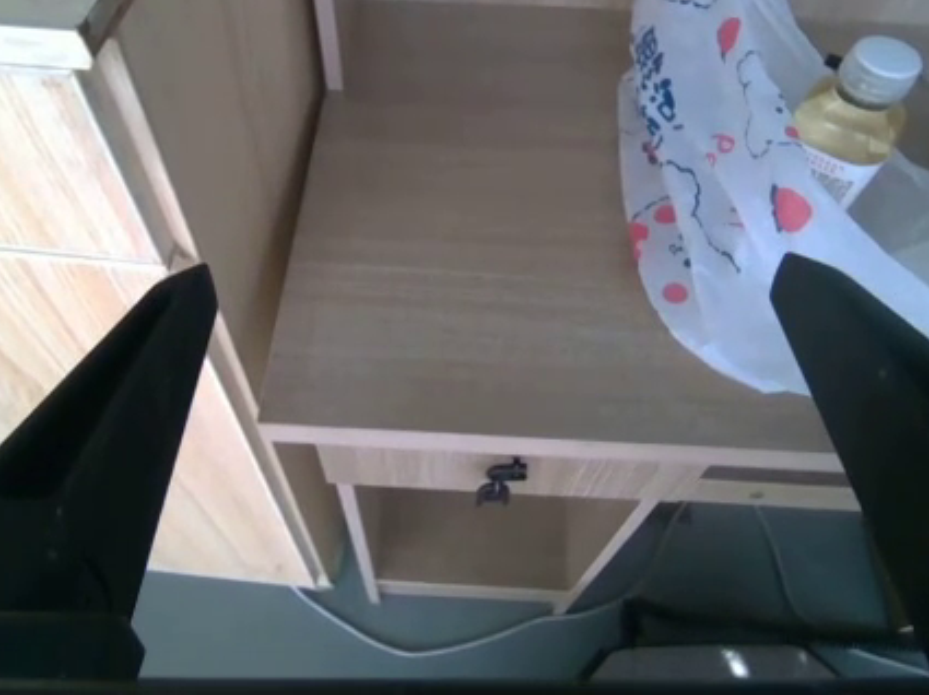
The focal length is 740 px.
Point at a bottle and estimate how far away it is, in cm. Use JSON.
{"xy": [849, 116], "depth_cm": 43.9}
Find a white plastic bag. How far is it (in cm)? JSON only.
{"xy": [726, 204], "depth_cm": 46.7}
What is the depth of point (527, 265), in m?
0.555
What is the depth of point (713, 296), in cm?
48.2
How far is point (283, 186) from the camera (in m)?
0.586
